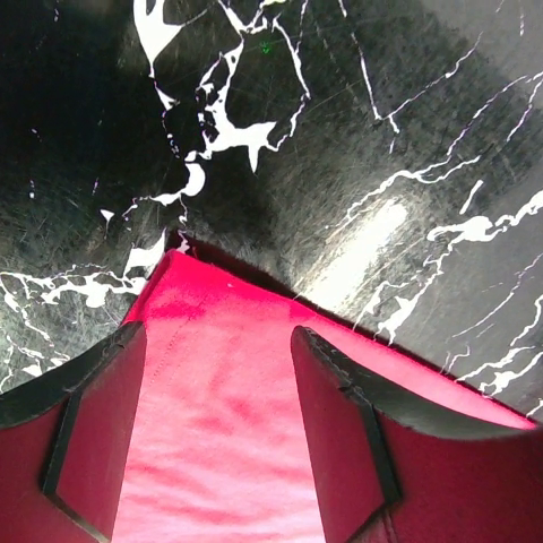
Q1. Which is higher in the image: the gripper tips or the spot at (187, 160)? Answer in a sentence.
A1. In the image, the spot at (187, 160) appears higher than the gripper tips.

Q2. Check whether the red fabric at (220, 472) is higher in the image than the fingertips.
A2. No.

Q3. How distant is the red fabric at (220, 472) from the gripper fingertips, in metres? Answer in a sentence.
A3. Measured at the fingertips, my distance to the red fabric at (220, 472) is 0.095m.

